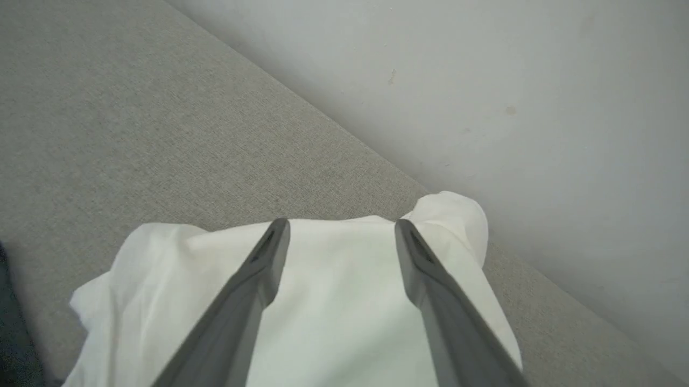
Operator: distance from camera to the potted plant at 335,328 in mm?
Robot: potted plant not found
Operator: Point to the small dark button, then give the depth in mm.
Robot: no small dark button visible
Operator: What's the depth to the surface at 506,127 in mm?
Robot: 247 mm
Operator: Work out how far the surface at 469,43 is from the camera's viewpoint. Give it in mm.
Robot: 215 mm
